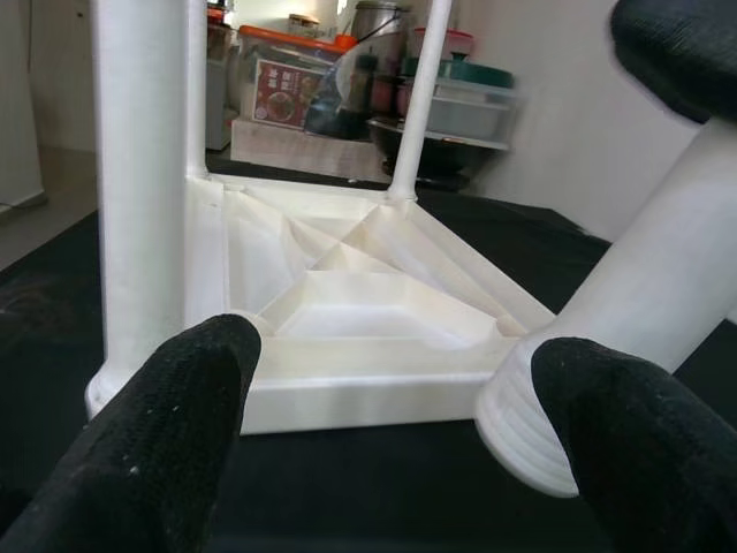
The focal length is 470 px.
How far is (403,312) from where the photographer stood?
40.6 cm

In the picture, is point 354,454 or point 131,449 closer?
point 131,449

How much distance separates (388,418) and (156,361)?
0.796 feet

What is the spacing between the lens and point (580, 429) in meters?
0.083

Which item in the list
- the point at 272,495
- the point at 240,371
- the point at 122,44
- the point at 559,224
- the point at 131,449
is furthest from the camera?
the point at 559,224

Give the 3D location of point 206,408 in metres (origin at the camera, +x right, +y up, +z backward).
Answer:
(-0.026, -0.020, -0.072)

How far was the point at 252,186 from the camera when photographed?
0.590 m

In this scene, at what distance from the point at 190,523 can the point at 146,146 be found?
0.164 metres

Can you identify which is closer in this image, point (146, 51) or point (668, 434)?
point (668, 434)

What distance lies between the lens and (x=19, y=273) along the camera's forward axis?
38.7cm

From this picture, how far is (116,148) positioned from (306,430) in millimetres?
183

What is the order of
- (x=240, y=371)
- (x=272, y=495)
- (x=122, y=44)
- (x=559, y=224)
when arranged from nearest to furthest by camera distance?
(x=240, y=371) → (x=122, y=44) → (x=272, y=495) → (x=559, y=224)

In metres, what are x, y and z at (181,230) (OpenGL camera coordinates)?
(-0.088, 0.020, -0.217)

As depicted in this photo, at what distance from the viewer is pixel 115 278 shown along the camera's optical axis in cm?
21.2

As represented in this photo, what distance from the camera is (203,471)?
69 mm

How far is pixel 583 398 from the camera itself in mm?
83

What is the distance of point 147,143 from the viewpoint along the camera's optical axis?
0.189 m

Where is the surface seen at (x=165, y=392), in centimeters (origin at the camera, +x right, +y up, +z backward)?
(-3.0, -1.7, -6.8)

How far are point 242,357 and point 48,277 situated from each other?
1.277ft

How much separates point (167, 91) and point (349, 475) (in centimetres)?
21.2

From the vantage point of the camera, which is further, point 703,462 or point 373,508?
point 373,508

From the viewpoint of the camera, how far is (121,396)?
68mm
